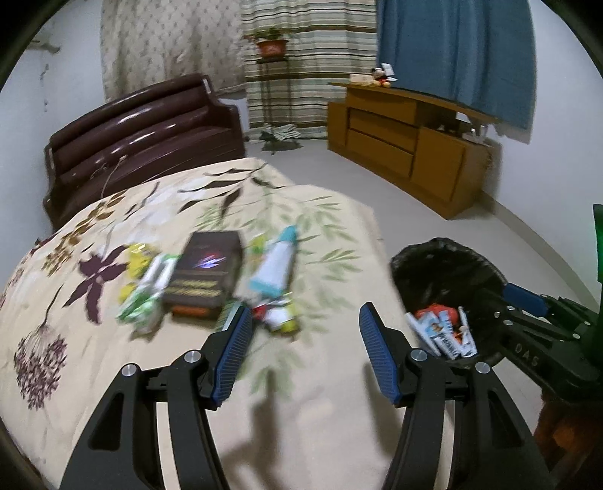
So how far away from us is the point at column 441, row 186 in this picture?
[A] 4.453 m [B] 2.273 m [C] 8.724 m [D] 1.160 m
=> D
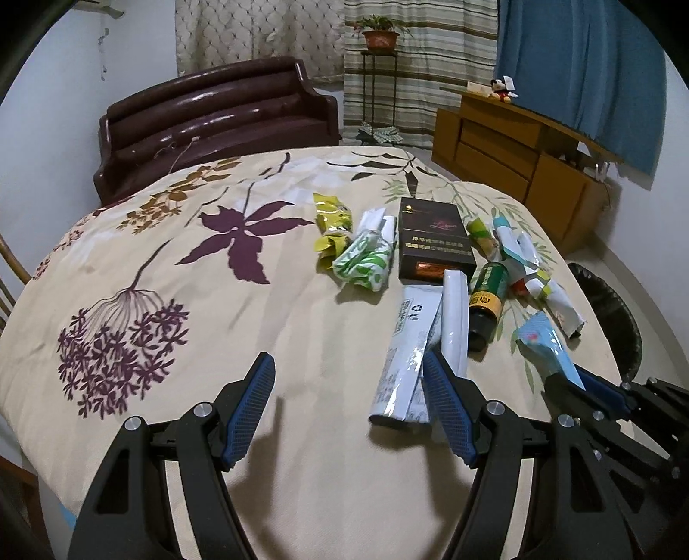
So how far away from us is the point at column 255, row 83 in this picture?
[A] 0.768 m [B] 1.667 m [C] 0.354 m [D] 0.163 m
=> B
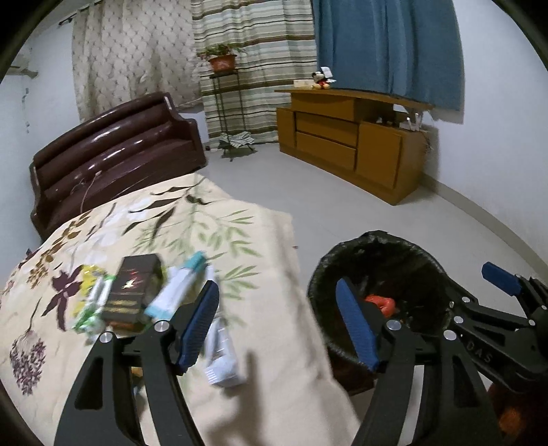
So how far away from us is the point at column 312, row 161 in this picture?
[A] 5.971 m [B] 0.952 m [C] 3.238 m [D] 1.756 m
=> D
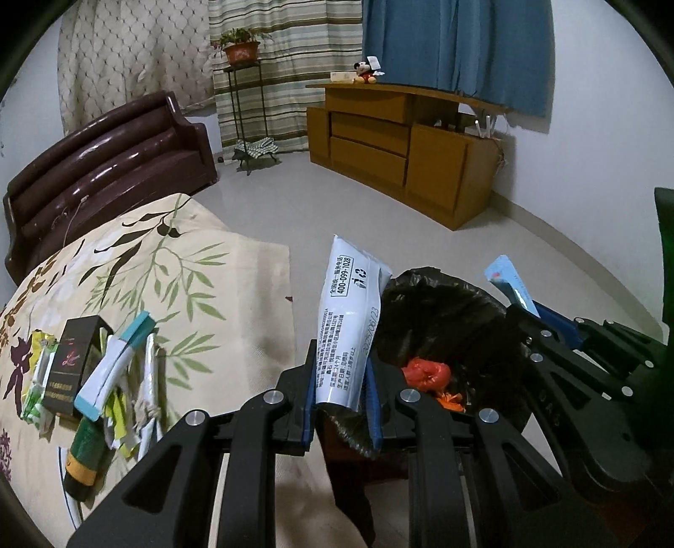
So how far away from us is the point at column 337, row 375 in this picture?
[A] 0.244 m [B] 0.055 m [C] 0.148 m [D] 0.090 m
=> D
